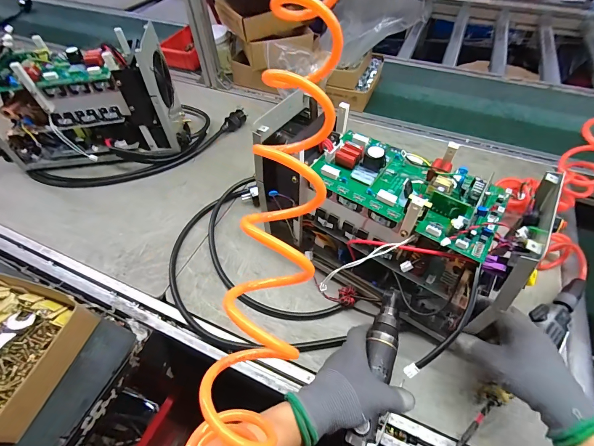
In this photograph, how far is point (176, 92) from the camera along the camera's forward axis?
792 mm

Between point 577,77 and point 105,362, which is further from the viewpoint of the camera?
point 577,77

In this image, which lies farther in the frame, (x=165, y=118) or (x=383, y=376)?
(x=165, y=118)

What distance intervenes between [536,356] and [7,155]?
3.269ft

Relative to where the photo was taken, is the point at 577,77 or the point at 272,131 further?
the point at 577,77

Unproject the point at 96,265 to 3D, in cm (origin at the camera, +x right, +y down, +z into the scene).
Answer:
(-35.7, 7.6, 55.6)

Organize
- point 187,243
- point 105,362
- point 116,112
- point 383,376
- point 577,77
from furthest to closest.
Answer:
point 577,77 → point 116,112 → point 187,243 → point 105,362 → point 383,376

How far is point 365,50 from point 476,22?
83.3cm

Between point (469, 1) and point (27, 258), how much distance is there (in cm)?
167.8

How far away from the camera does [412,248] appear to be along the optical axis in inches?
15.22

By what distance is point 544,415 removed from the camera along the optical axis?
1.022 feet

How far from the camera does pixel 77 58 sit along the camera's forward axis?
2.021ft

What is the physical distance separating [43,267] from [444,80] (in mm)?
1091

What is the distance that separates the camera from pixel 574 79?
57.50 inches

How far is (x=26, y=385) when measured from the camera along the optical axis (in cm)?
37.7

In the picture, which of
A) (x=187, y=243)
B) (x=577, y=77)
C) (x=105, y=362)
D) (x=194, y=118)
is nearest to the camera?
(x=105, y=362)

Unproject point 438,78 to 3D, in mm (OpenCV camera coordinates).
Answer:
(425, -431, 931)

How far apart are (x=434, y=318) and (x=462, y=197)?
0.561 feet

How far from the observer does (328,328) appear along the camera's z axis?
18.95 inches

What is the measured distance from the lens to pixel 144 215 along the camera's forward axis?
621mm

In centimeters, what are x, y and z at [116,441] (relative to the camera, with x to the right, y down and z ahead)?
(-38.9, 47.2, 67.2)

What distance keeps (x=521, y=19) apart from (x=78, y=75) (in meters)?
1.597

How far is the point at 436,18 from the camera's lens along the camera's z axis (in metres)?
1.327
